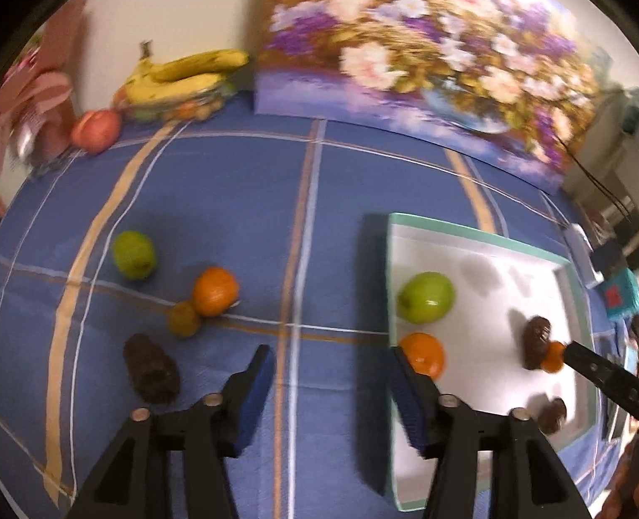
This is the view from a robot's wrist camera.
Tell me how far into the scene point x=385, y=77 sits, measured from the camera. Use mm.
278

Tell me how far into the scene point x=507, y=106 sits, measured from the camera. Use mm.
267

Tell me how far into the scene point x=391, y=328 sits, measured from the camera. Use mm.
161

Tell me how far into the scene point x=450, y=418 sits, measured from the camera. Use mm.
61

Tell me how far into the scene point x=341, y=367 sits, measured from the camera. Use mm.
171

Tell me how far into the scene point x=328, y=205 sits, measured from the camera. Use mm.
242

